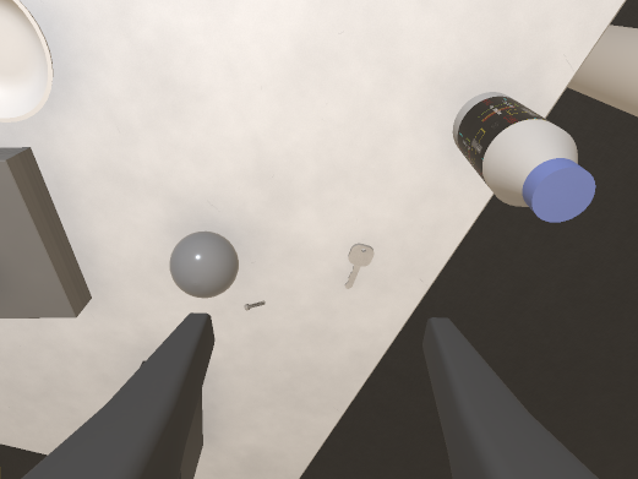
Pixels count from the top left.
Is the box at pixel (3, 234) more in the foreground than the bottle at pixel (523, 157)?
a) Yes
b) No
Answer: b
Is the bolt at pixel (254, 305) more in the foreground than the ball at pixel (203, 265)?
a) No
b) Yes
Answer: a
Is pixel (74, 411) more in the foreground than pixel (6, 256)?
a) No
b) Yes
Answer: a
Is pixel (636, 221) more in the foreground than pixel (173, 259)?
a) Yes
b) No
Answer: b
Is pixel (279, 350) more in the foreground than the key at pixel (359, 261)?
a) Yes
b) No
Answer: b
How distant is the box at pixel (3, 234) from the bolt at pixel (254, 305)?
a) 0.318 m
b) 0.216 m
c) 0.688 m
d) 0.467 m
Answer: b
Estimate the real-world distance between the key at pixel (359, 261) and the ball at pixel (203, 265).
a) 0.137 m
b) 0.077 m
c) 0.024 m
d) 0.043 m
Answer: a
